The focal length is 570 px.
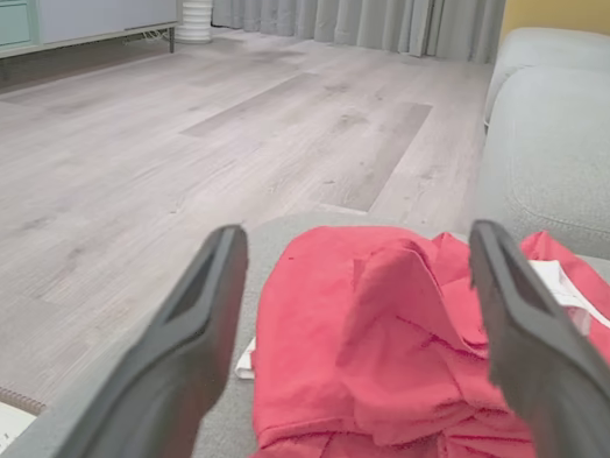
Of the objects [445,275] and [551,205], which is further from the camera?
[551,205]

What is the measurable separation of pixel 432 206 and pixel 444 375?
126.2 centimetres

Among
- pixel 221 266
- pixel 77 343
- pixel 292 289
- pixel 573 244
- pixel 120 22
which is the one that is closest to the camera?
pixel 221 266

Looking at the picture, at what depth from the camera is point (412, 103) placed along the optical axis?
96.92 inches

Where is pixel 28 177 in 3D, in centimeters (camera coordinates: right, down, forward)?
(-70.2, -13.3, 150.1)

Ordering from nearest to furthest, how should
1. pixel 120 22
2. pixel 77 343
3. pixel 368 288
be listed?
pixel 368 288 < pixel 77 343 < pixel 120 22

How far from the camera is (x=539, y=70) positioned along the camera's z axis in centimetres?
146.1

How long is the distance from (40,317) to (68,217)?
376mm

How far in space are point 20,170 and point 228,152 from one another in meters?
0.558

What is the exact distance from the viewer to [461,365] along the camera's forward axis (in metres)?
0.241

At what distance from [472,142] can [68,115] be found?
1.406 metres

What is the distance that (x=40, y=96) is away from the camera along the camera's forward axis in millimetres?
2165

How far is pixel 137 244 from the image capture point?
1225mm

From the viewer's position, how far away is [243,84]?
2.546 m

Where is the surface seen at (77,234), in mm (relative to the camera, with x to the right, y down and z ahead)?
(-478, 10, 1248)

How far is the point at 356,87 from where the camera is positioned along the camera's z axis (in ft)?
8.628

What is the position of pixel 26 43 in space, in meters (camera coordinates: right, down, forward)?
(-1.042, -0.697, 2.167)

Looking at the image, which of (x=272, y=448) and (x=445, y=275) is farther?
(x=445, y=275)

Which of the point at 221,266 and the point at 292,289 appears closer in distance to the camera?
the point at 221,266

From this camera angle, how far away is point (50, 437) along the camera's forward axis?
12.73 inches

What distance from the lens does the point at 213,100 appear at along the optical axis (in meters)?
2.254

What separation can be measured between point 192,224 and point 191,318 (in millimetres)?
1249

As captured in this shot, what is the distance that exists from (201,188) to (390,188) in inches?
20.02
